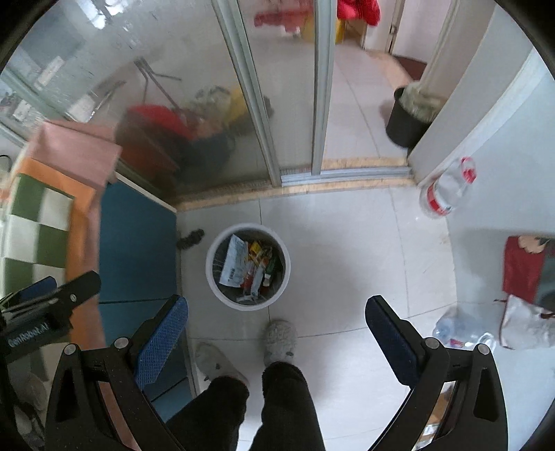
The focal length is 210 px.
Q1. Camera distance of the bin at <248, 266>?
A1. Roughly 71.1cm

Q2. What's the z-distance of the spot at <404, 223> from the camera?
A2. Roughly 83.5cm

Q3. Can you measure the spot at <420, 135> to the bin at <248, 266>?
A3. Roughly 94.5cm

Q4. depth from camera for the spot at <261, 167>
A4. Roughly 79.8cm

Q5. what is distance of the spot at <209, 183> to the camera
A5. Roughly 87.8cm

